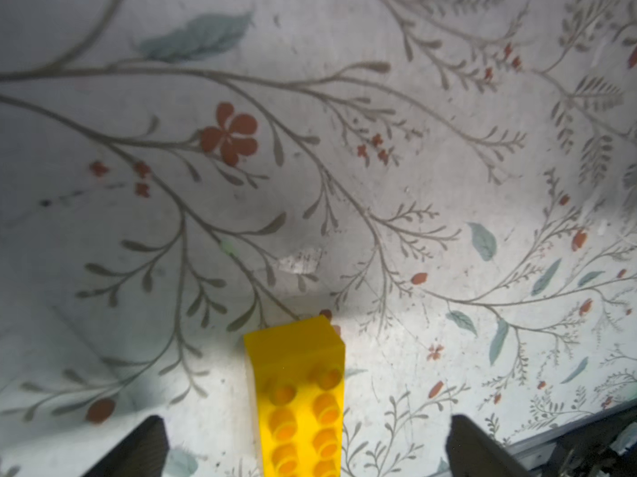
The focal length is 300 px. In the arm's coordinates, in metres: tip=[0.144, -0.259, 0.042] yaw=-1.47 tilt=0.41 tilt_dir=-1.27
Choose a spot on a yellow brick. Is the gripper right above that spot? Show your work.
Yellow brick: pixel (298, 410)
Where the gripper would land: (297, 415)
Error right in the image ≈ 0.001 m
Error up in the image ≈ 0.001 m
Image right, in the arm's axes = (cos(yaw), sin(yaw)) = (cos(-1.47), sin(-1.47)) = (0.101, -0.995)
Image up, in the arm's axes = (-sin(yaw), cos(yaw)) = (0.995, 0.101)
Move = error right * image right + error up * image up = 0.001 * (0.101, -0.995) + 0.001 * (0.995, 0.101) = (0.001, -0.001) m
Goal = tip + move = (0.144, -0.259) + (0.001, -0.001) = (0.145, -0.260) m
Length of the move = sqrt(0.001^2 + (-0.001)^2) = 0.001 m
Lined up (within 0.02 m)? 0.001 < 0.02, so yes
